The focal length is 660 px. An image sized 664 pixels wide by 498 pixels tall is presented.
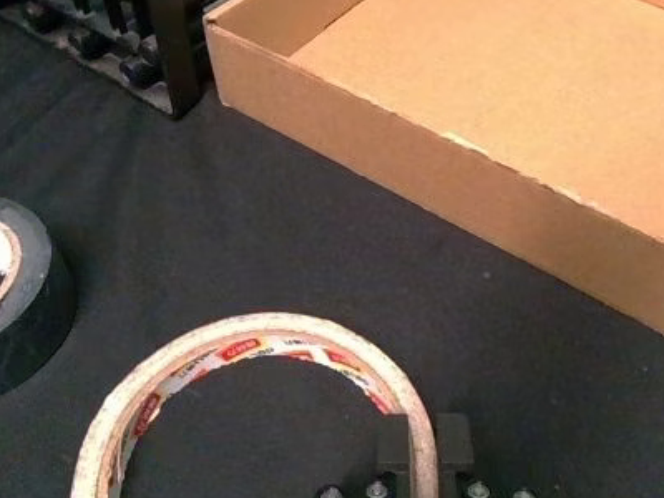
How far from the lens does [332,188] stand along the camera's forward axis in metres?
0.25

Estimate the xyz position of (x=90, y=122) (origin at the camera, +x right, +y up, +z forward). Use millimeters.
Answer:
(-97, 52, 273)

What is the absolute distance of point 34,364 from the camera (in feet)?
0.66

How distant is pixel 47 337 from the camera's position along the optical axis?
201 mm

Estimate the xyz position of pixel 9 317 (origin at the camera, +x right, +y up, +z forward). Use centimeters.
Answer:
(-8.7, -1.9, 18.7)

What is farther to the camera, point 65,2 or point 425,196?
point 65,2

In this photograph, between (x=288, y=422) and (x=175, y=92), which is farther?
(x=175, y=92)

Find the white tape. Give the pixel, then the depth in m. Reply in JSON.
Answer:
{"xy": [251, 452], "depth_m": 0.186}

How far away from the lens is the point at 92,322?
213 mm

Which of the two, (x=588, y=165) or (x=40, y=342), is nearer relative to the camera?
(x=40, y=342)

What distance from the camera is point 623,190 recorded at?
241 mm

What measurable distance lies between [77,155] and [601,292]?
0.20 metres

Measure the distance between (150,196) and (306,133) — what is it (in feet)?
0.20

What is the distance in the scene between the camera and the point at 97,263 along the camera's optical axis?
22.8 cm

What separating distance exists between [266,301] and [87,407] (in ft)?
0.20

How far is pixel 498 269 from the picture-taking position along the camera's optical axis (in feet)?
0.73

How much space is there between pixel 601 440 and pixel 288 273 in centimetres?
11.1

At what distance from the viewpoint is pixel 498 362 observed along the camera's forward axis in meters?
0.20
